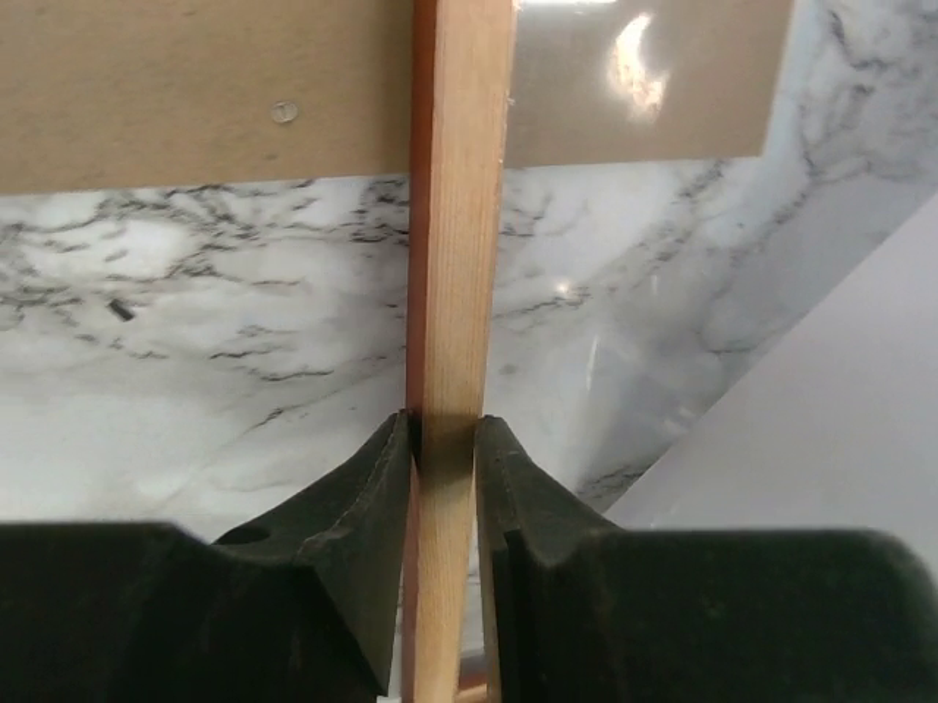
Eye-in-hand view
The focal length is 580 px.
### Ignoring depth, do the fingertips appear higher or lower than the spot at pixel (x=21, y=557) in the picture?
Higher

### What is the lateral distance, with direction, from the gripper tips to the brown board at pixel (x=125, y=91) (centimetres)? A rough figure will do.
Left by 6 cm

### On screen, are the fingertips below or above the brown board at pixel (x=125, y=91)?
Below

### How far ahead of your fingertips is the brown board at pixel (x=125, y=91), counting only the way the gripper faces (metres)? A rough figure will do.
~0.03 m

